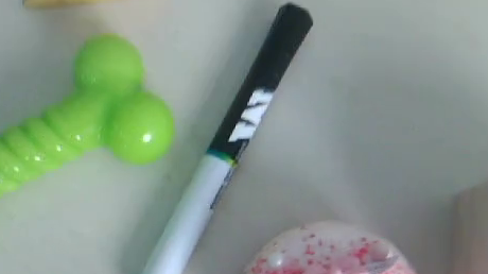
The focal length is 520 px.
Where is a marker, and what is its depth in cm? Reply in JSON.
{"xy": [171, 255], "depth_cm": 22.1}
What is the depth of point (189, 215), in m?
0.223
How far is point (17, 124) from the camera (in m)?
0.246
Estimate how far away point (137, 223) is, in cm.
23.6
